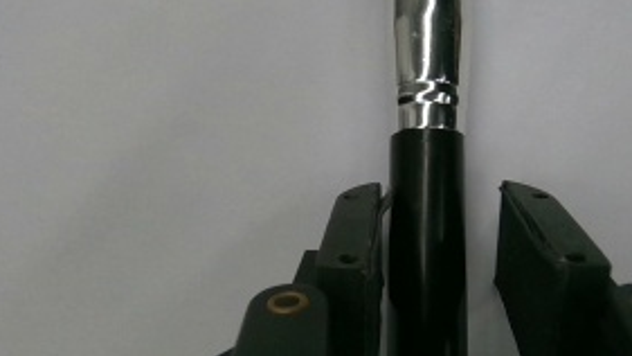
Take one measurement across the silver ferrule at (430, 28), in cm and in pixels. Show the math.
Real size ≈ 1.4 cm
Endpoints: (394, 28), (468, 28)
Apparent size = 468 − 394 = 74 px
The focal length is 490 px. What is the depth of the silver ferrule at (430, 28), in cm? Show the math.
Depth = focal length × real size ÷ apparent size = 490 × 1.4 ÷ 74 = 9.3 cm
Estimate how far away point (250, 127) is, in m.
0.12
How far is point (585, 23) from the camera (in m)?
0.12
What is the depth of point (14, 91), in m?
0.13
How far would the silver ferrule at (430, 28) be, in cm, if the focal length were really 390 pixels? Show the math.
Depth = focal length × real size ÷ apparent size = 390 × 1.4 ÷ 74 = 7.4 cm
